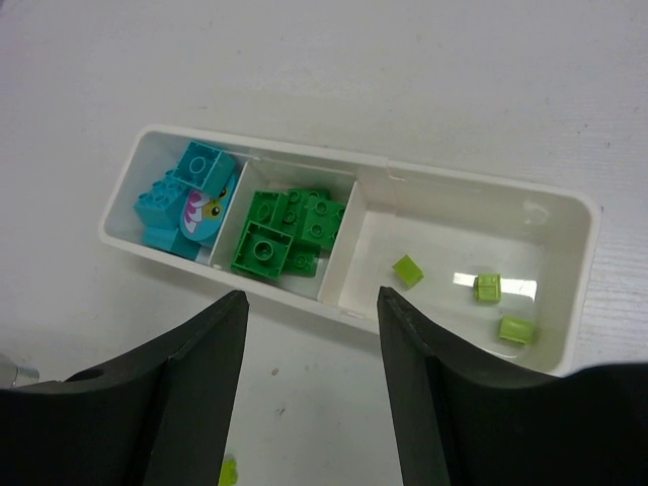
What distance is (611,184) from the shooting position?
0.819 ft

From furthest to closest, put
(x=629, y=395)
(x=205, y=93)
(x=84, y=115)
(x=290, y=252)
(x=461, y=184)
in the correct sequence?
(x=84, y=115)
(x=205, y=93)
(x=290, y=252)
(x=461, y=184)
(x=629, y=395)

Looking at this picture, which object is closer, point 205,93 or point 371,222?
point 371,222

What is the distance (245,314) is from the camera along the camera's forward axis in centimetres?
14.6

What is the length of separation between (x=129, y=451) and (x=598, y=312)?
25.8cm

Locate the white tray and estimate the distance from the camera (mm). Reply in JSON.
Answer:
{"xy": [461, 182], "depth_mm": 224}

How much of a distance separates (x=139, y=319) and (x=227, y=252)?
0.113 m

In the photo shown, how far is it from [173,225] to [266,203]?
7.1 centimetres

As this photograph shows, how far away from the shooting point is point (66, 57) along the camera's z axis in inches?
18.49

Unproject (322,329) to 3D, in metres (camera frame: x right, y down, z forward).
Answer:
(-0.002, 0.059, 0.283)

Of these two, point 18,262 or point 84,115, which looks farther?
point 84,115

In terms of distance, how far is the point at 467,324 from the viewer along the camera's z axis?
0.253 m

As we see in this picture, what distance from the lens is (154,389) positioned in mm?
70

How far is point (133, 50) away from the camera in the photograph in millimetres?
433

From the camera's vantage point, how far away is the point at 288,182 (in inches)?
12.14

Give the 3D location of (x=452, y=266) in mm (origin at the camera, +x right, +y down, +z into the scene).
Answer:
(83, 14, 265)

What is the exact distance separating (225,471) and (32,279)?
27.6cm

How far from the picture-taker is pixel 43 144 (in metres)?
0.439
